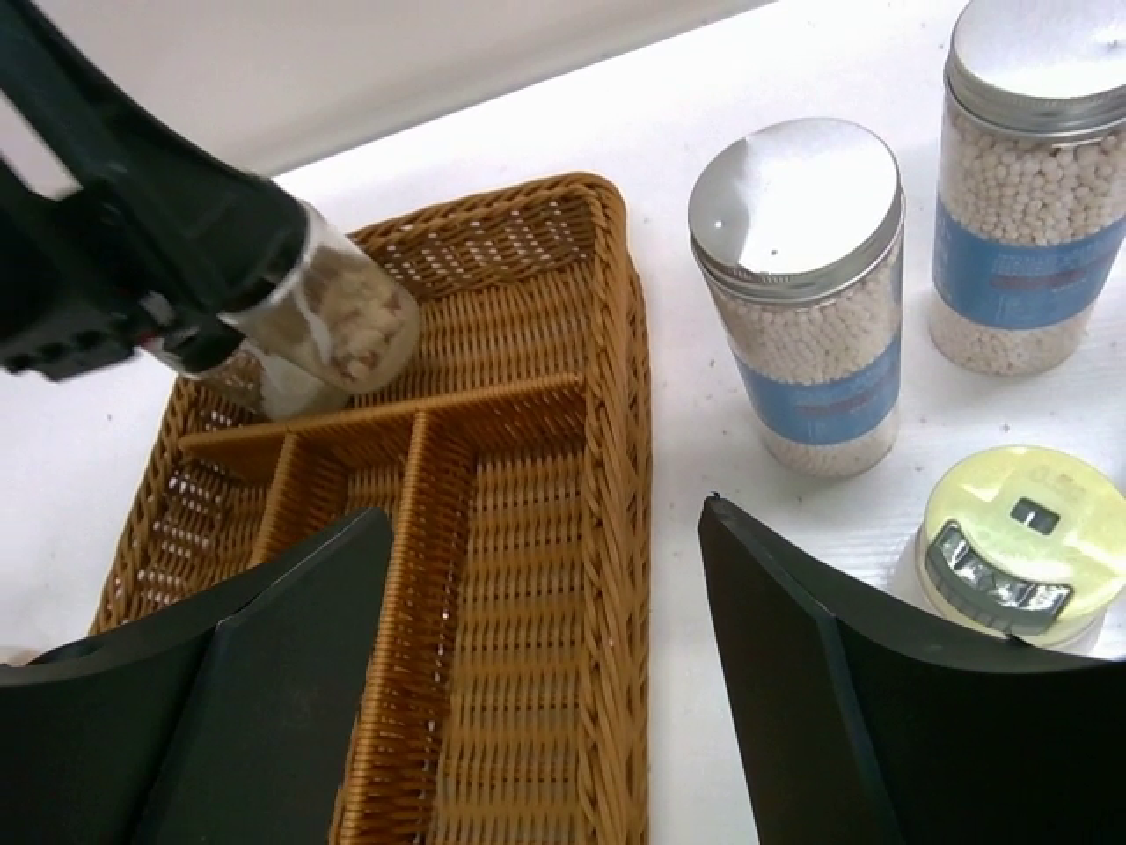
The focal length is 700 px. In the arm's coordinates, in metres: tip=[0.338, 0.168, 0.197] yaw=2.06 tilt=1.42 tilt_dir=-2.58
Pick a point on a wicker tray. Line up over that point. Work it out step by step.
Wicker tray: at (502, 722)
Where the gripper would land: (726, 668)
Error right in the picture ≈ -0.101 m
Error up in the picture ≈ -0.015 m
Picture right, in the arm's axes = (cos(yaw), sin(yaw)) = (cos(2.06), sin(2.06)) = (-0.470, 0.883)
Picture up, in the arm's axes = (-sin(yaw), cos(yaw)) = (-0.883, -0.470)
Move = error right × picture right + error up × picture up = -0.101 × (-0.470, 0.883) + (-0.015) × (-0.883, -0.470) = (0.061, -0.082) m
Goal = tip + move = (0.338, 0.168) + (0.061, -0.082) = (0.399, 0.086) m
Distance to move = √(0.061² + (-0.082)²) = 0.102 m
Lined up before the move (within 0.02 m)? 0.102 ≥ 0.02, so no
